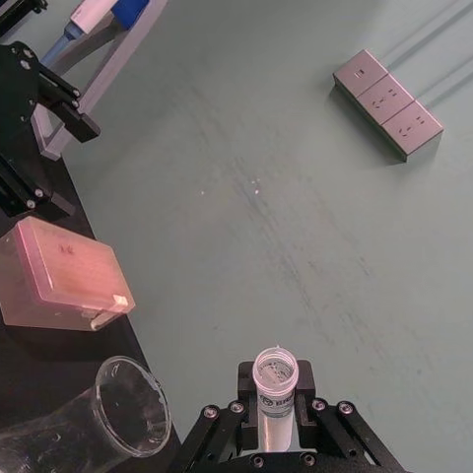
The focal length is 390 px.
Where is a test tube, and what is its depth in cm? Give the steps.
Pixel: (275, 369)
Edges: (257, 399), (293, 399)
Apparent size = 293 - 257 = 36 px
Real size ~ 1.3 cm
Distance from the camera = focal length * real size / apparent size = 390 * 1.3 / 36 = 14.1 cm
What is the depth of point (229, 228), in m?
0.870
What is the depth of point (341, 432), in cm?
11.9
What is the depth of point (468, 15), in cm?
80.4
